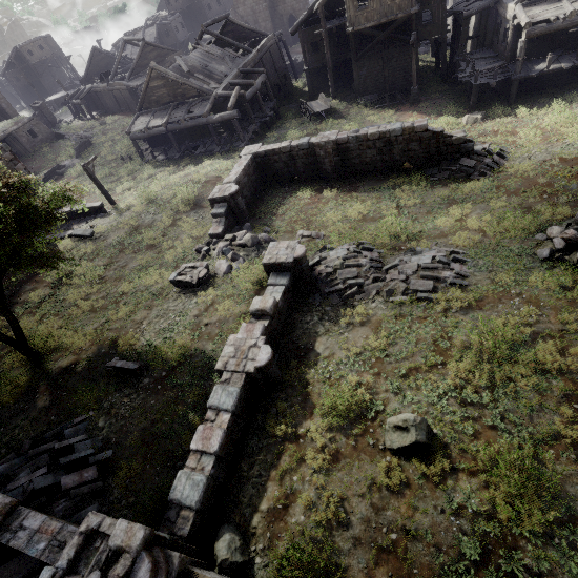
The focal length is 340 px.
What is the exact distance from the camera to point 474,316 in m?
10.1

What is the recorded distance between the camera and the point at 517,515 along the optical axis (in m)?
6.12

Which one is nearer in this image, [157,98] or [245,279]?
[245,279]

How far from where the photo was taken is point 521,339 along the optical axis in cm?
875

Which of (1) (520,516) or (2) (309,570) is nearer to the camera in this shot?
(1) (520,516)

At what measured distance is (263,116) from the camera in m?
28.8

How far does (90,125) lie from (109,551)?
48476 millimetres

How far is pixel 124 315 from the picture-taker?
14784 mm

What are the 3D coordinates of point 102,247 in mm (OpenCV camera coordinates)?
(-10908, -2439, 19638)

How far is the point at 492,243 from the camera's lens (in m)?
12.4

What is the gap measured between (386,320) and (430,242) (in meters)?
4.88

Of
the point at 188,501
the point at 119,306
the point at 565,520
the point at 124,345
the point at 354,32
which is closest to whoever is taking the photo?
the point at 565,520

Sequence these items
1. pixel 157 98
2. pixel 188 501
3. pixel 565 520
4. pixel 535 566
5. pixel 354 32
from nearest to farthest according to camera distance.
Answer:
1. pixel 535 566
2. pixel 565 520
3. pixel 188 501
4. pixel 354 32
5. pixel 157 98

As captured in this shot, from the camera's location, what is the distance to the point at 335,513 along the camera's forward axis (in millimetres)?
7377

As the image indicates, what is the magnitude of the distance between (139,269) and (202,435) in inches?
472

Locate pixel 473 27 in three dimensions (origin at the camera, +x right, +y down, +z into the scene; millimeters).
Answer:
(17067, -24176, 31146)

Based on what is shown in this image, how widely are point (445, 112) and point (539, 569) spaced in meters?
26.7

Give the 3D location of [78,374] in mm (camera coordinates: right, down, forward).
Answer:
(-7991, 3242, 12736)

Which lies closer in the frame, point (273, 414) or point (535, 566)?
point (535, 566)

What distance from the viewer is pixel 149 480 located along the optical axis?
937 centimetres

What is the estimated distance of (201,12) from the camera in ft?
214

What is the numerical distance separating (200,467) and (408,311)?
7.72 m

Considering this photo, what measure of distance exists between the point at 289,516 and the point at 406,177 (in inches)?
678
